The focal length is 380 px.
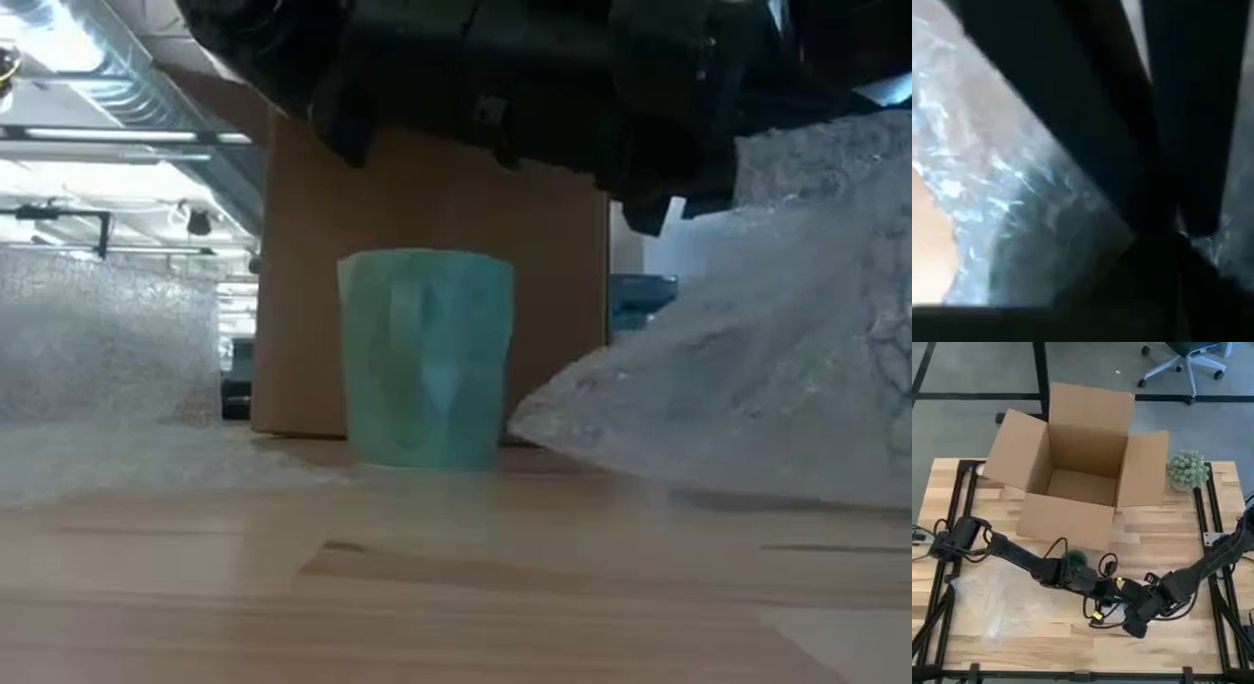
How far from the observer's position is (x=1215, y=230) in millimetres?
79

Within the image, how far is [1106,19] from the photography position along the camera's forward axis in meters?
0.05

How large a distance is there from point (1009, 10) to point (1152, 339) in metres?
0.04

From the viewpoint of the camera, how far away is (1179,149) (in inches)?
2.23

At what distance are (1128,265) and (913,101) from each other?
156mm

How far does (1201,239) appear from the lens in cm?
7.9

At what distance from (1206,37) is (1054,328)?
0.113 ft

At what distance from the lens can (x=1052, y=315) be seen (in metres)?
0.04

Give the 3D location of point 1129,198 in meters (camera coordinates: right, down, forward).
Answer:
(0.008, 0.005, 0.069)

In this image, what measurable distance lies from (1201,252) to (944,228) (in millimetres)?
152

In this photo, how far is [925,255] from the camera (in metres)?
0.21

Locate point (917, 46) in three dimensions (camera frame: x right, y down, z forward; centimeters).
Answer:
(-7.2, -5.5, 18.2)

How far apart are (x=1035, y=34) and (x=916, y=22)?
0.16 metres

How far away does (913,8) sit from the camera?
18.0 centimetres

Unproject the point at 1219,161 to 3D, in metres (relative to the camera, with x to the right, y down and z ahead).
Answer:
(0.021, -0.001, 0.058)

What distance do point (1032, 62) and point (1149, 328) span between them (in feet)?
0.11

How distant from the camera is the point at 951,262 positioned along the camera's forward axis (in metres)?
0.20

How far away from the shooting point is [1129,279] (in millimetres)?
64
